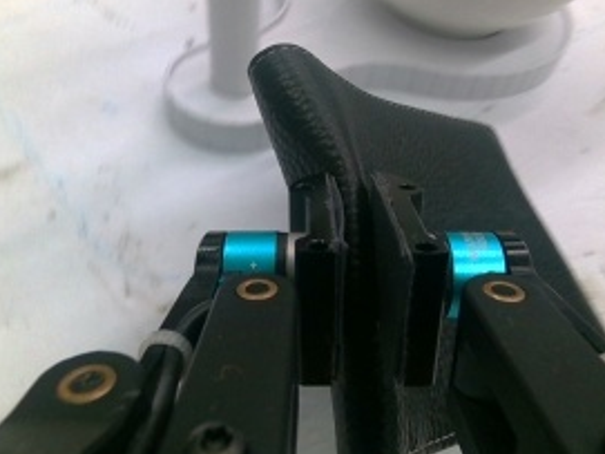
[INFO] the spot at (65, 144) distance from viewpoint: 19.0 centimeters
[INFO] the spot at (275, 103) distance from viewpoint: 12.2 centimeters
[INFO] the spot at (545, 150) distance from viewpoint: 22.1 centimeters
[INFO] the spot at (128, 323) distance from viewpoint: 15.1 centimeters
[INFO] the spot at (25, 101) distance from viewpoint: 20.1 centimeters
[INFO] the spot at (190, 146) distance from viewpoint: 19.7 centimeters
